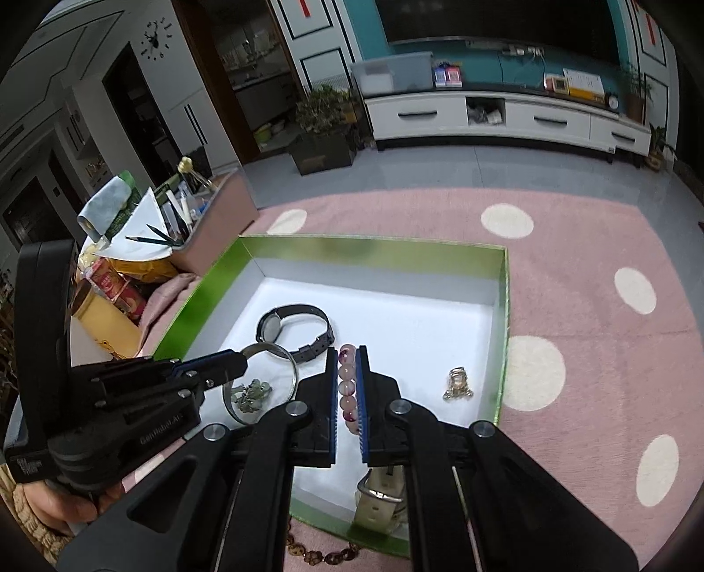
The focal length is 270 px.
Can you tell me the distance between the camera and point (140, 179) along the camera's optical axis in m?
2.628

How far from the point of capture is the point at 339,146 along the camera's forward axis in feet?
4.889

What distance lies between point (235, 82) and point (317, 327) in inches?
151.14

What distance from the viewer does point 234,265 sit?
290 millimetres

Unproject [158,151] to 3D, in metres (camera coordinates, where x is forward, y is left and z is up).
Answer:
(2.811, 2.711, 1.920)

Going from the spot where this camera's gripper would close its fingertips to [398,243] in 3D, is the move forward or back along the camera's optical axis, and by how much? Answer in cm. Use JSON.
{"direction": "forward", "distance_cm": 8.5}

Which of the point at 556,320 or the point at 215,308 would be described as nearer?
the point at 556,320

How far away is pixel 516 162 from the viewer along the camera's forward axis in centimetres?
120.4

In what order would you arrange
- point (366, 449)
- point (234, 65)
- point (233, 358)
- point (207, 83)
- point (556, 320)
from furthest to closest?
point (234, 65), point (207, 83), point (556, 320), point (233, 358), point (366, 449)

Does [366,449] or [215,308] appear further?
[215,308]

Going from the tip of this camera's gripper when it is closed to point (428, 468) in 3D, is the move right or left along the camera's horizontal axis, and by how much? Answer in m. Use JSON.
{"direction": "right", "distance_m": 0.018}

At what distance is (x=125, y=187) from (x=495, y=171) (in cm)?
154.4

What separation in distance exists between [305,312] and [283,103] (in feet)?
11.864

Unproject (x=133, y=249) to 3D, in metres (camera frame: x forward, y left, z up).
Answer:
(0.315, 0.328, 0.055)

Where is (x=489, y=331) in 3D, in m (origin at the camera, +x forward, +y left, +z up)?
(0.211, -0.123, -0.040)

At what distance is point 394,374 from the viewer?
0.213 m

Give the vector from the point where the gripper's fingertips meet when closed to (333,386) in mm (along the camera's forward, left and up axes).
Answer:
(-40, 6, 2)

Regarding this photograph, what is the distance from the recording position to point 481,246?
18.3cm

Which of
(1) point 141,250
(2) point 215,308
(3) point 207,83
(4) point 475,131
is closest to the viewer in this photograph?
(2) point 215,308

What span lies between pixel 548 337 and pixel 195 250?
46.1 centimetres

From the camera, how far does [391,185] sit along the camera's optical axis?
1320mm

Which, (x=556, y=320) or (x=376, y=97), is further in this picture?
(x=376, y=97)

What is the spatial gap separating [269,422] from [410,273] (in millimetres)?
191

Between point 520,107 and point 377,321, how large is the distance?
5.350ft

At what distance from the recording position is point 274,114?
2779 mm

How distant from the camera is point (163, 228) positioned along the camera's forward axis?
1.256 ft

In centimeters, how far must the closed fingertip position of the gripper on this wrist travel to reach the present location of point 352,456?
10.3
